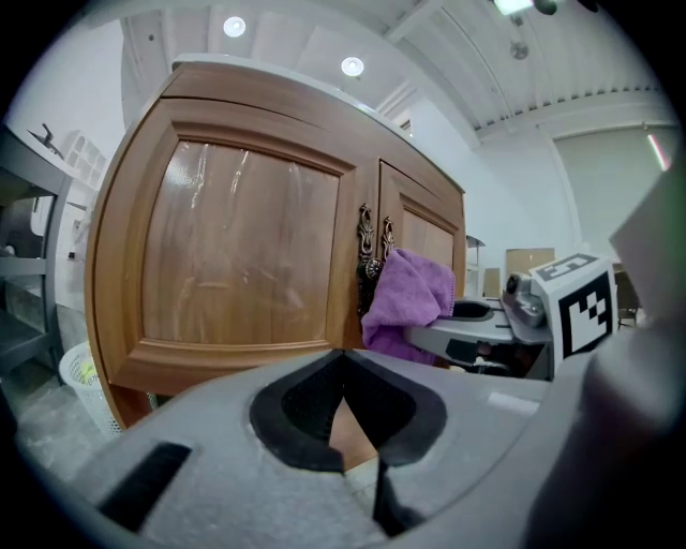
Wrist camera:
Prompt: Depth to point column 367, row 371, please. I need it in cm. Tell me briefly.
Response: It's 7.6 cm away.

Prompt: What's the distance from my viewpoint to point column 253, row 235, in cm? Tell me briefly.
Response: Roughly 12.7 cm.

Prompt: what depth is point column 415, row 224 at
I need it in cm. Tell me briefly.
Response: It's 23.7 cm away.

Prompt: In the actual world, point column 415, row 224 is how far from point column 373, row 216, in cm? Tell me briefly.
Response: Best guess: 9.5 cm.

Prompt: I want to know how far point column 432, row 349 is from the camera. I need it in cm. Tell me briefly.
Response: Approximately 12.5 cm.

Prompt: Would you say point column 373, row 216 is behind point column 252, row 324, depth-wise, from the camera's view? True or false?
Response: true

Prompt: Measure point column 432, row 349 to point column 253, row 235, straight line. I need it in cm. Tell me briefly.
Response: That's roughly 18.5 cm.

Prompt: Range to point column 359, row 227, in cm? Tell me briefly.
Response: About 16.9 cm from the camera.

